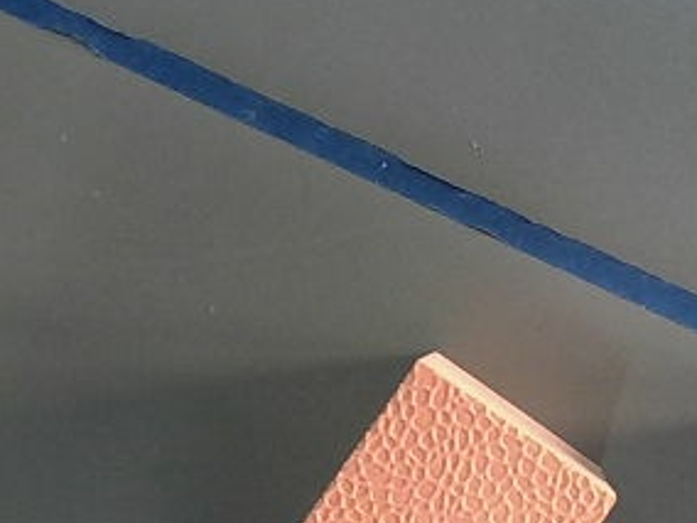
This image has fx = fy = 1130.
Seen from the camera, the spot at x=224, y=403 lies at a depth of 342 mm.
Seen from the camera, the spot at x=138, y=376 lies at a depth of 346 mm.
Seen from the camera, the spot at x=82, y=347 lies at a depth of 348 mm.
